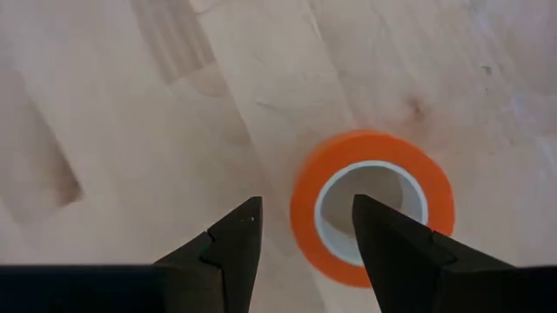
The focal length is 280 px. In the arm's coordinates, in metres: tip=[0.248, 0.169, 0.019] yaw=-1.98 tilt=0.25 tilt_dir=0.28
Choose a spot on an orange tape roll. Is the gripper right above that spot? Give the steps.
Orange tape roll: pixel (309, 204)
Spot straight below the gripper: (306, 205)
Gap right in the image ≈ 0.001 m
Gap up in the image ≈ 0.002 m
Image right, in the arm's axes = (cos(yaw), sin(yaw)) = (cos(-1.98), sin(-1.98)) = (-0.398, -0.917)
Image up, in the arm's axes = (-sin(yaw), cos(yaw)) = (0.917, -0.398)
Move = gap right × image right + gap up × image up = 0.001 × (-0.398, -0.917) + 0.002 × (0.917, -0.398) = (0.001, -0.002) m
New position = tip + move = (0.248, 0.169) + (0.001, -0.002) = (0.249, 0.167) m
Length of the move = √(0.001² + (-0.002)²) = 0.002 m
Lined up (within 0.02 m)? 0.002 < 0.02, so yes
